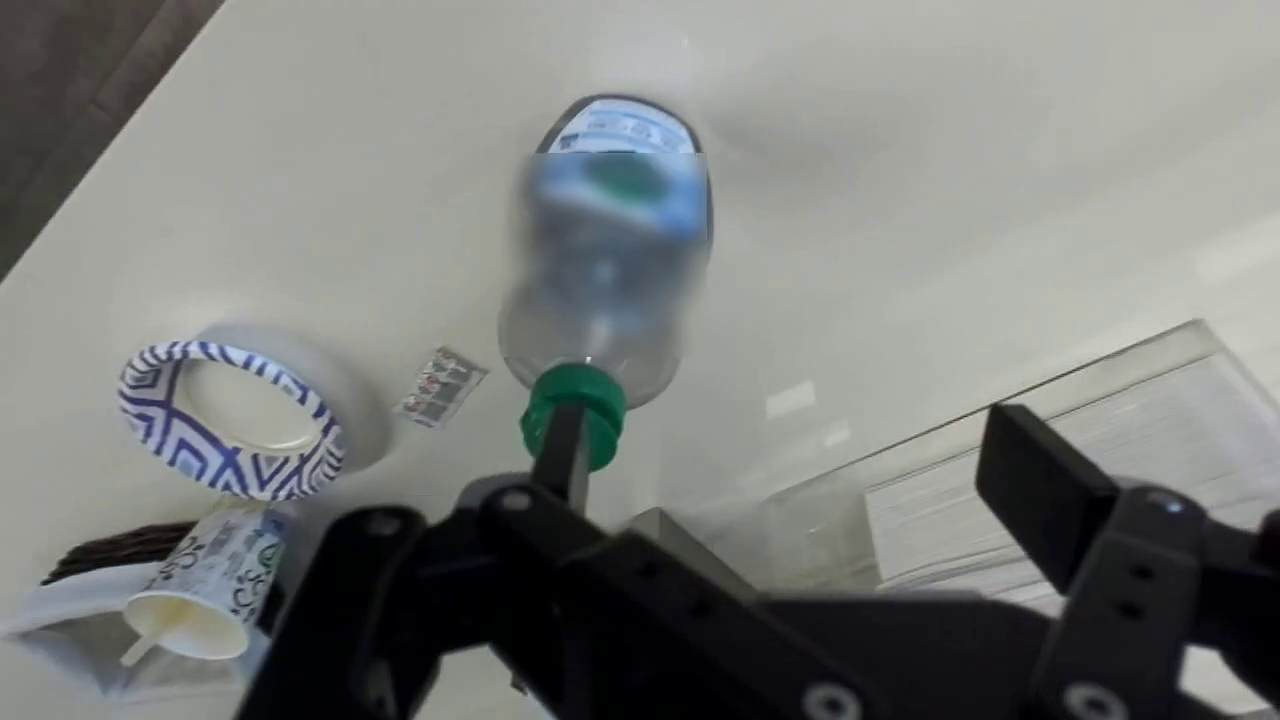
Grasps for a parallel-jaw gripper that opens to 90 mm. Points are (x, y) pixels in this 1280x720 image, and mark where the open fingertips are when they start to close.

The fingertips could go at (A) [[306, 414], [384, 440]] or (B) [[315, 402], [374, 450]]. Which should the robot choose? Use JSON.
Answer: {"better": "A", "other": "slips"}

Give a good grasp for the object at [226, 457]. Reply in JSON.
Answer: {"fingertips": [[298, 428], [359, 461]]}

